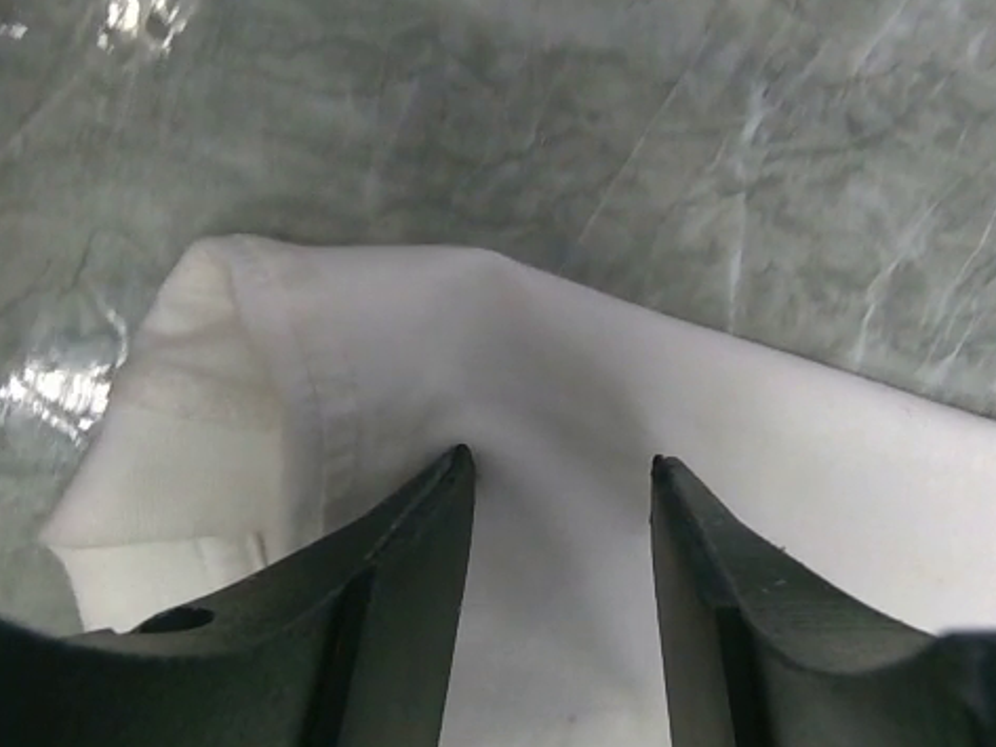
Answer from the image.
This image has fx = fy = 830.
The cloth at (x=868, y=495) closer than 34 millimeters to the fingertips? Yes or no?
no

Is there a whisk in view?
No, there is no whisk.

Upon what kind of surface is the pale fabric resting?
The pale fabric is resting on a grey, shiny surface with light streaks.

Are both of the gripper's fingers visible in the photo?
Yes, both of the gripper's fingers are visible.

